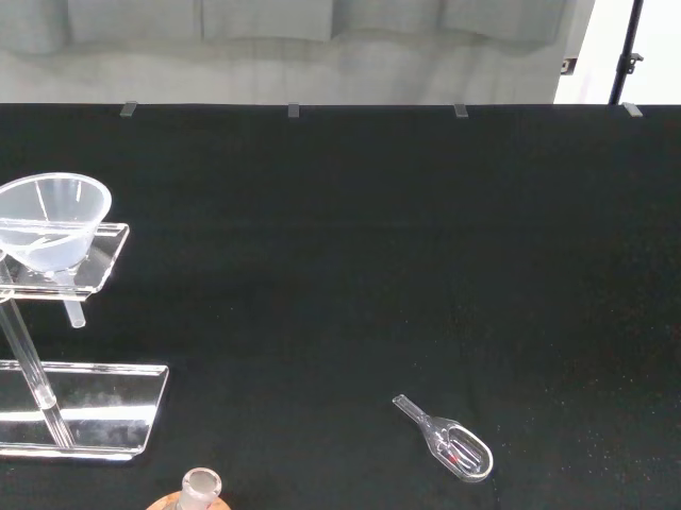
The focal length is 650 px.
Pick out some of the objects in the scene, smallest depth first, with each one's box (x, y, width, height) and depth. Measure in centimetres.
clear plastic funnel: [0, 173, 112, 99]; 48.7 cm
clear plastic scoop: [393, 394, 100, 88]; 57.1 cm
clear acrylic stand: [0, 223, 168, 238]; 59.2 cm
black metal pole: [609, 0, 35, 105]; 144.6 cm

